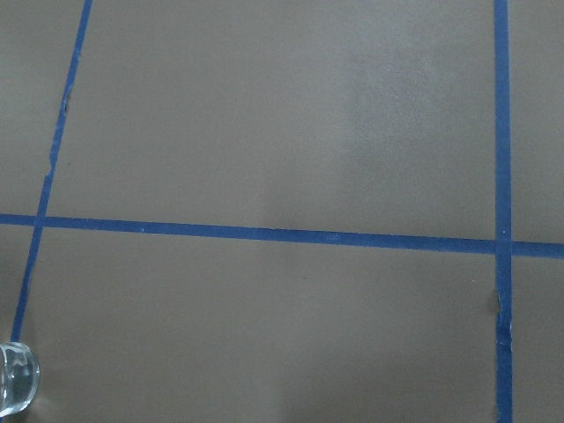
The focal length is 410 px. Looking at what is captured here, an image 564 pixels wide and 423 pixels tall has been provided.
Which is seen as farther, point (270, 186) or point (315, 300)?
point (270, 186)

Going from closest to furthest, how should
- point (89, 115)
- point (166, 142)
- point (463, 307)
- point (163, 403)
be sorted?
point (463, 307) < point (163, 403) < point (166, 142) < point (89, 115)

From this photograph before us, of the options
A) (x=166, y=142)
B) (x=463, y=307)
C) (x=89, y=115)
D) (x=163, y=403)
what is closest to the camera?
(x=463, y=307)

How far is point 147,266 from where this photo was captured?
353 millimetres

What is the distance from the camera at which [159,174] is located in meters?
0.369

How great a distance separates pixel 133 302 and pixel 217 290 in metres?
0.077

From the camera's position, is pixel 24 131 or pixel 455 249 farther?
pixel 24 131

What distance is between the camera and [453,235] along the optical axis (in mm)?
299

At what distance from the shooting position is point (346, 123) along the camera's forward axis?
337 mm

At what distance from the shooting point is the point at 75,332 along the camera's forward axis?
0.357 metres

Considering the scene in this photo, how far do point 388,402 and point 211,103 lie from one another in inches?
11.20

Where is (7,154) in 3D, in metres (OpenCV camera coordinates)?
(-0.284, -0.057, 0.418)

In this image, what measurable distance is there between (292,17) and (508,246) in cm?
26.4

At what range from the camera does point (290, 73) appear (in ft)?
1.176

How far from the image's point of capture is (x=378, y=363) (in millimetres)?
294

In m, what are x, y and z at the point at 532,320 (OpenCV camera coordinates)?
(0.170, 0.075, 0.276)

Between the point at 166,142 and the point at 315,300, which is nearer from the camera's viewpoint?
the point at 315,300

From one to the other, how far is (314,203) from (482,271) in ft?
0.436

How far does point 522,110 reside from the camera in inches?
12.03

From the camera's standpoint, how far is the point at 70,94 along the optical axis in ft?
1.358

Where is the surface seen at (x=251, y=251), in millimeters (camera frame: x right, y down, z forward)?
(-26, 34, 334)

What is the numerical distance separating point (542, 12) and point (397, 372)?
297 millimetres

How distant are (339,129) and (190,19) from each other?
0.191 meters
